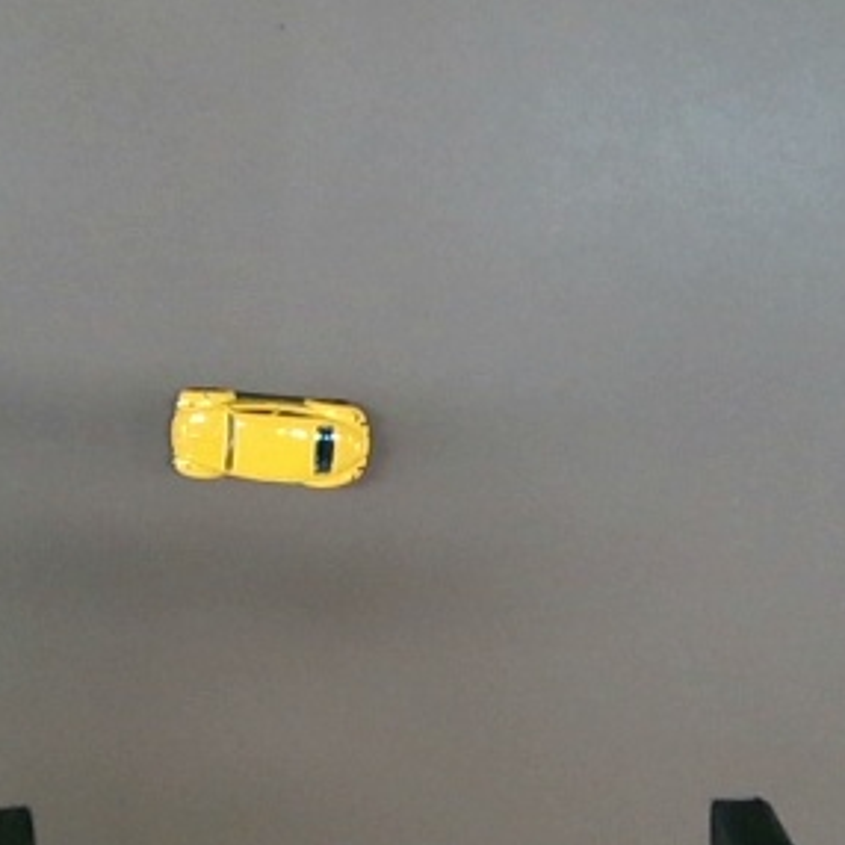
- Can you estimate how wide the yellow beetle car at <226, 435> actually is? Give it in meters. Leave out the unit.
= 0.043
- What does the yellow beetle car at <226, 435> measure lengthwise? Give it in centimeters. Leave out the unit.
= 10.2
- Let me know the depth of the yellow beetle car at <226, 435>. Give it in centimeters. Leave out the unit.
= 59.3
